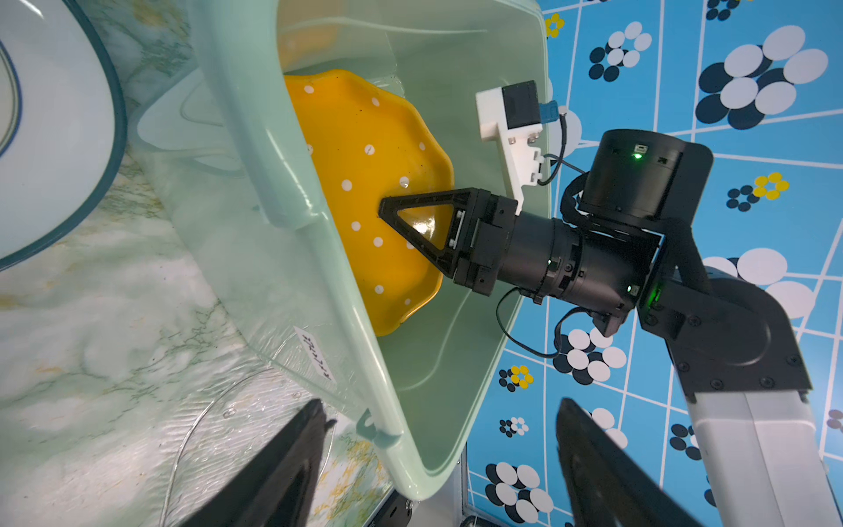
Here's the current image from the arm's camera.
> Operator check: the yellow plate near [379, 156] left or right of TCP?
Left
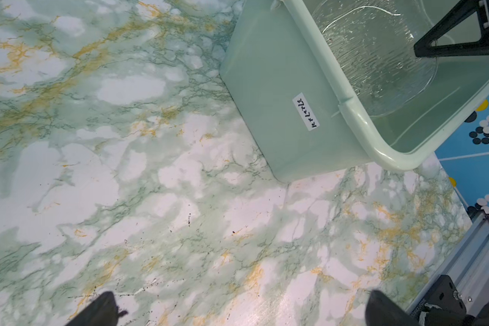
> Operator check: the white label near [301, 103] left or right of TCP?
Right
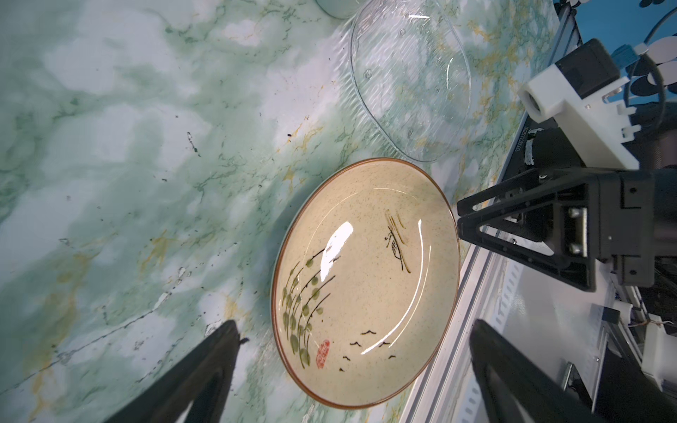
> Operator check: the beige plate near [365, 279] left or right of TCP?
Right
